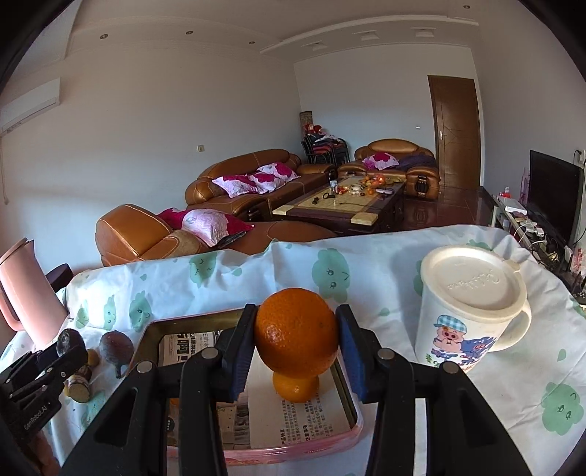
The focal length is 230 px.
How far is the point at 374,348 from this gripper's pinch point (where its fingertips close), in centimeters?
5.9

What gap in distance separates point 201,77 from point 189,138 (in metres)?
0.971

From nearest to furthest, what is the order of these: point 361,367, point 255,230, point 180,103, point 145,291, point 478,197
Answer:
1. point 361,367
2. point 145,291
3. point 255,230
4. point 180,103
5. point 478,197

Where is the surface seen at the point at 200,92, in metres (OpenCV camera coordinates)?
(-1.266, -2.129, 2.237)

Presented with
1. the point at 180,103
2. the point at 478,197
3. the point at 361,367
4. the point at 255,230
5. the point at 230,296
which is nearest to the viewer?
the point at 361,367

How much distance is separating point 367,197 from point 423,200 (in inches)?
65.74

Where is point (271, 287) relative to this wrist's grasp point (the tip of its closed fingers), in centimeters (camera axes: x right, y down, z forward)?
(-2.9, 0.5, 13.0)

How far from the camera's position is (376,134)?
3.513 metres

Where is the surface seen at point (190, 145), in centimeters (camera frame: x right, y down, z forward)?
(-130.6, -133.4, 235.2)

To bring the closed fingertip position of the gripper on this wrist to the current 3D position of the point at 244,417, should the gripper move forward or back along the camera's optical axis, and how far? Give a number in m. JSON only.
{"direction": "forward", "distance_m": 0.025}

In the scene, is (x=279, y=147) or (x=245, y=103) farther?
(x=279, y=147)

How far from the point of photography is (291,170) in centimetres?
308.3

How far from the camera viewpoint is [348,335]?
9.0 centimetres

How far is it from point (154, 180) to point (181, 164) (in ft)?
1.374

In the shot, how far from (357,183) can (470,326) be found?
2160 millimetres

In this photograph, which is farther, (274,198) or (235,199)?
(274,198)

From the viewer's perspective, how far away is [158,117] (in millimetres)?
1890

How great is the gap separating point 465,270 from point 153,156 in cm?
275.5

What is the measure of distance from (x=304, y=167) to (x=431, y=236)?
3400 millimetres

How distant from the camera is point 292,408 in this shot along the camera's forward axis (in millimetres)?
160

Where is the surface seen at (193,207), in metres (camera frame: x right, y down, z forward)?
(-1.143, -0.502, 2.296)

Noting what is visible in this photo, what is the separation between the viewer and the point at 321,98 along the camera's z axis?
3664mm

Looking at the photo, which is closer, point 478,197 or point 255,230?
point 255,230

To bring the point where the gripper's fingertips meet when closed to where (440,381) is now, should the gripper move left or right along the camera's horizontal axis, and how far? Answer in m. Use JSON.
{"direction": "right", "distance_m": 0.048}

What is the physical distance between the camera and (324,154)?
366.2 cm

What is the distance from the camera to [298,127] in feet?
13.086

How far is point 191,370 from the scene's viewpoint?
0.203ft
